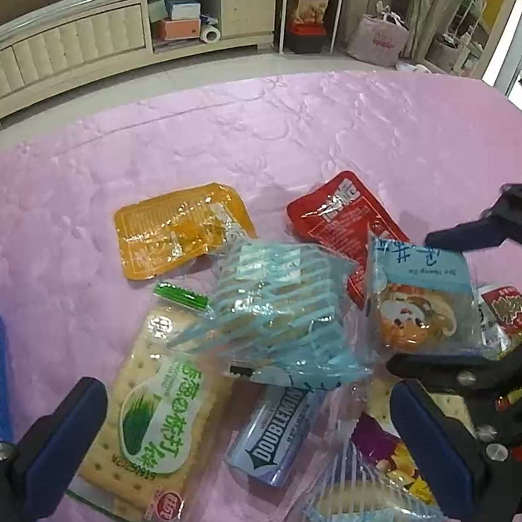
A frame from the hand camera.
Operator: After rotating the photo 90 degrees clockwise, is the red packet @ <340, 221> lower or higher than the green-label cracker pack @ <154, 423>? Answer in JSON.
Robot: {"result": "lower"}
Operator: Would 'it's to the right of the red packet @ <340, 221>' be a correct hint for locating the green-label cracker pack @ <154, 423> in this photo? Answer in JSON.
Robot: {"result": "no"}
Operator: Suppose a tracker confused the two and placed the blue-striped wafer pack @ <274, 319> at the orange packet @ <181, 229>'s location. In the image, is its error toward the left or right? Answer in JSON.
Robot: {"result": "left"}
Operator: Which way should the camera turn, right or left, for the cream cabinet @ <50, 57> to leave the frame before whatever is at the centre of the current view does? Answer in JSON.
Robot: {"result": "right"}
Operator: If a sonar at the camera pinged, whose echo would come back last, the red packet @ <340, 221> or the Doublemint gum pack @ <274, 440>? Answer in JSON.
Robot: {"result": "the red packet"}
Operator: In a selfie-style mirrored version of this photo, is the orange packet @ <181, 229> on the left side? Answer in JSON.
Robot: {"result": "no"}
